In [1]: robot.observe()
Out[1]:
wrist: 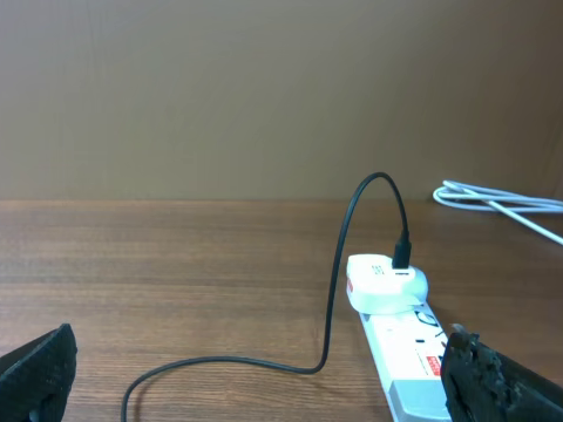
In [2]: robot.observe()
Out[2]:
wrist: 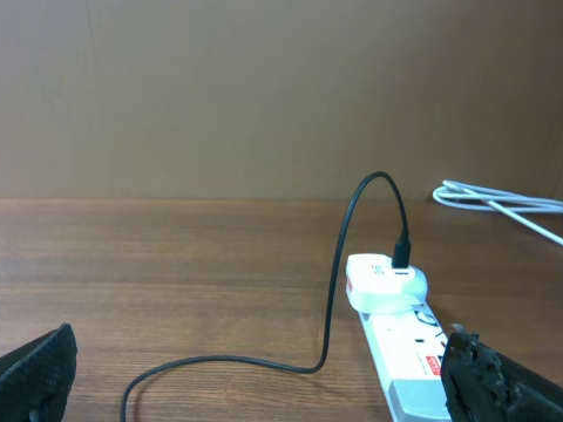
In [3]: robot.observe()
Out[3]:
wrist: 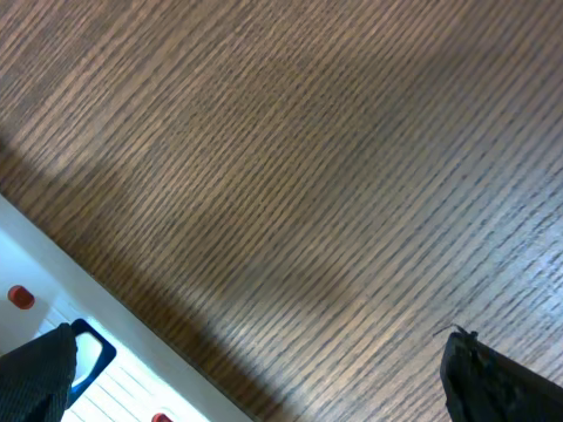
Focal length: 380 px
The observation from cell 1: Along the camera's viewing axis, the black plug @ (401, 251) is 14.2 inches out.
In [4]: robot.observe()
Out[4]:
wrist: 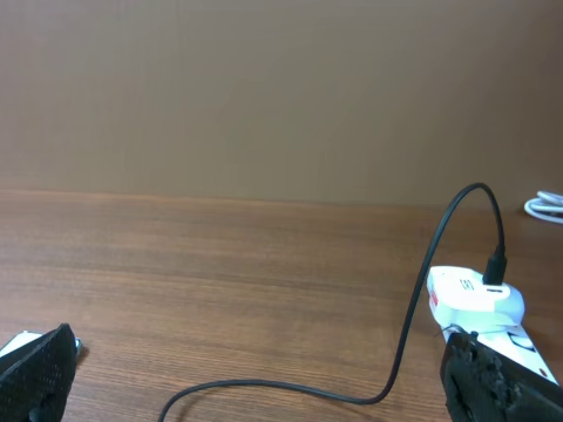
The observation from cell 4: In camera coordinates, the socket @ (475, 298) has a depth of 12.9 inches.
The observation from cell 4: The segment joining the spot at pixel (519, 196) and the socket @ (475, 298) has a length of 14.4 inches.
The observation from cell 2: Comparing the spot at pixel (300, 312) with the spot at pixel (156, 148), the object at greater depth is the spot at pixel (156, 148).
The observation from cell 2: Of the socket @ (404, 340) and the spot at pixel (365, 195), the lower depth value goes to the socket @ (404, 340).
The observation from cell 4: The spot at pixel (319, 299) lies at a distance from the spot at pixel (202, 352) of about 5.4 inches.
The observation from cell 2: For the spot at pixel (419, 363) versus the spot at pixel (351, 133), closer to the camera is the spot at pixel (419, 363).
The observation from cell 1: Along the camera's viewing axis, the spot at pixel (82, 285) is 16.3 inches out.
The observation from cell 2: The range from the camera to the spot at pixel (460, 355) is 3.5 inches.
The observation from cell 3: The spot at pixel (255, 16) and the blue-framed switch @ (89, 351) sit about 4.4 inches from each other.
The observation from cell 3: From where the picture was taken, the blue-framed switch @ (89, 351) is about 4.1 inches away.
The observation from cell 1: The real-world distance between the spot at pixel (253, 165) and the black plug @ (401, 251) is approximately 12.8 inches.
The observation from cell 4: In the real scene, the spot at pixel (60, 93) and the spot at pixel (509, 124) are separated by 27.6 inches, point to point.
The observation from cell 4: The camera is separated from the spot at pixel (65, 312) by 15.1 inches.
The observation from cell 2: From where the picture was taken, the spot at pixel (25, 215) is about 22.0 inches away.
